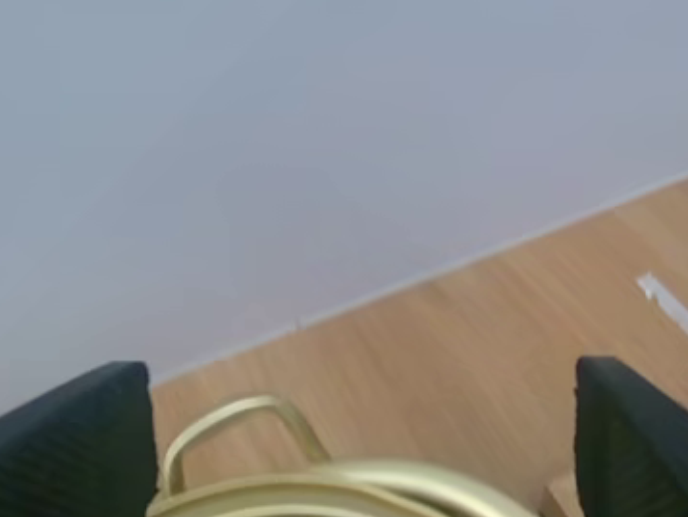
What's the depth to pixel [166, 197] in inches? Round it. From the viewpoint of this photo, pixel [166, 197] is 13 in away.
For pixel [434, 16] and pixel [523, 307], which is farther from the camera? Of pixel [434, 16] and pixel [523, 307], the one farther from the camera is pixel [523, 307].
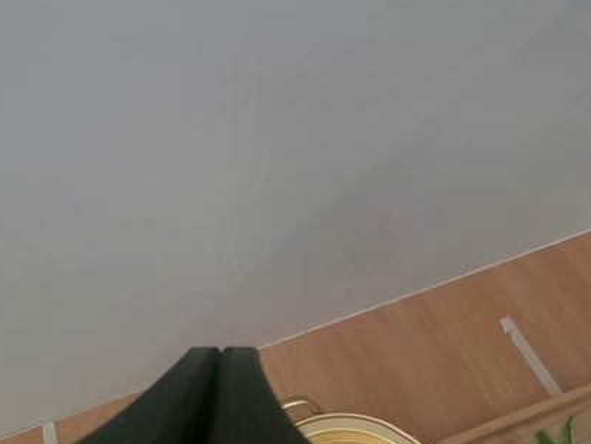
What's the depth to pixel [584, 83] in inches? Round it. From the viewpoint of this photo, pixel [584, 83] is 17 in away.
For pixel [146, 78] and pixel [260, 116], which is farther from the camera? Of pixel [146, 78] and pixel [260, 116], the one farther from the camera is pixel [260, 116].
